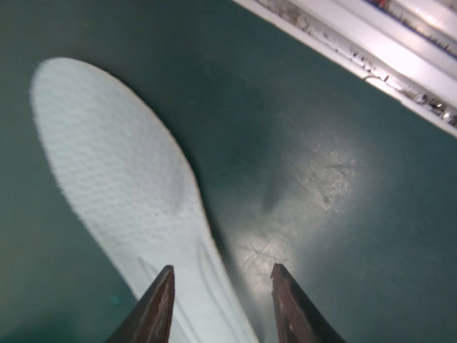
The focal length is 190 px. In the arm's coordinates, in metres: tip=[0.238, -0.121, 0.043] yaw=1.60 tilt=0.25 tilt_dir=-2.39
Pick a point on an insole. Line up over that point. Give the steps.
Insole: pixel (121, 170)
Spot straight below the gripper: (233, 233)
Offset right in the picture ≈ -0.072 m
Offset up in the picture ≈ 0.040 m
Picture right, in the arm's axes = (cos(yaw), sin(yaw)) = (cos(1.60), sin(1.60)) = (-0.029, 1.000)
Picture up, in the arm's axes = (-sin(yaw), cos(yaw)) = (-1.000, -0.029)
Move = offset right * picture right + offset up * picture up = -0.072 * (-0.029, 1.000) + 0.040 * (-1.000, -0.029) = (-0.038, -0.073) m
New position = tip + move = (0.238, -0.121) + (-0.038, -0.073) = (0.200, -0.194) m
Distance to move = sqrt((-0.038)^2 + (-0.073)^2) = 0.082 m
Lined up already (within 0.02 m)? 0.082 >= 0.02, so no
